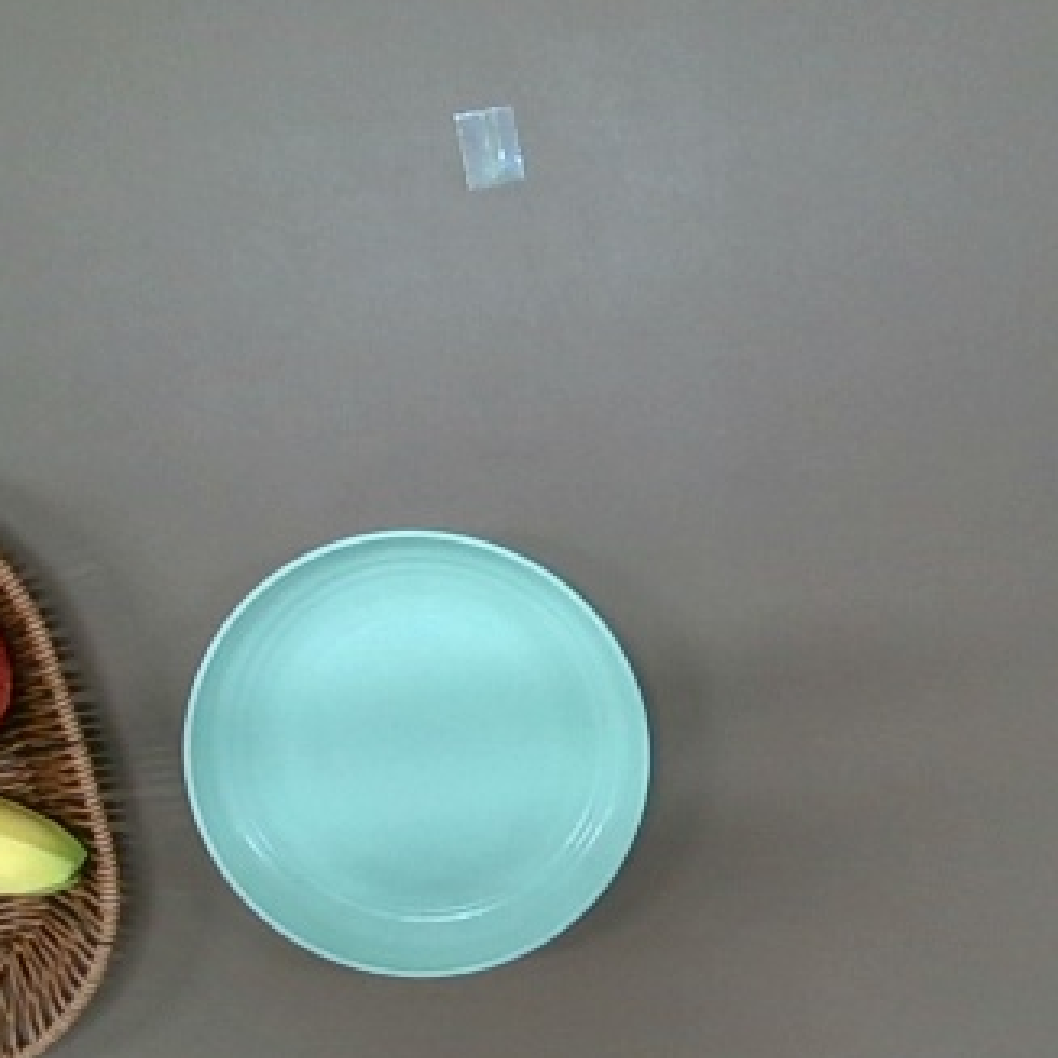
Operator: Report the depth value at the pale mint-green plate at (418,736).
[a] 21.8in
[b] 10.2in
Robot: a
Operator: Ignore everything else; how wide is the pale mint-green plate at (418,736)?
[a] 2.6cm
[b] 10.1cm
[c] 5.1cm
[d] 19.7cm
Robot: d
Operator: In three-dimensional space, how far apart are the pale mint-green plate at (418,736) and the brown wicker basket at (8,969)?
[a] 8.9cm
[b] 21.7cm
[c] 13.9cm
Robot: b
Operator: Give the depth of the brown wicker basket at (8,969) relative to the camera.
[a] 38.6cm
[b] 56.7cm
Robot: b
